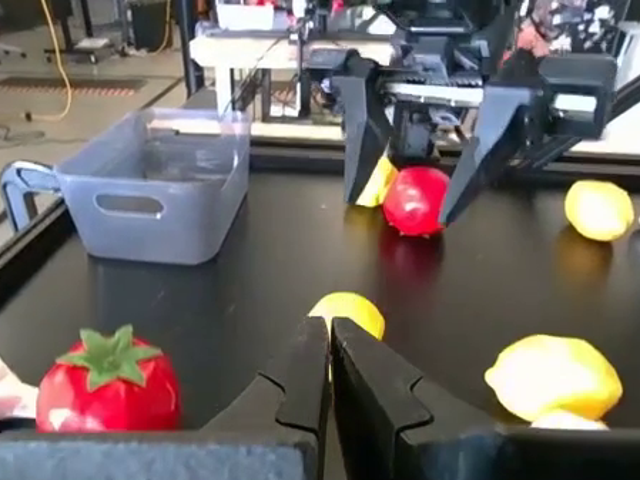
### After spinning the image a half circle, would the red tomato at pixel (110, 383) lie right or left of centre?
right

### Which of the toy lemon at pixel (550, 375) or the red tomato at pixel (110, 383) would a right-to-left scan of the image pass over first?
the toy lemon

### Counting everything to the gripper's left as seen by the camera, is the toy lemon one of the things counted?
no

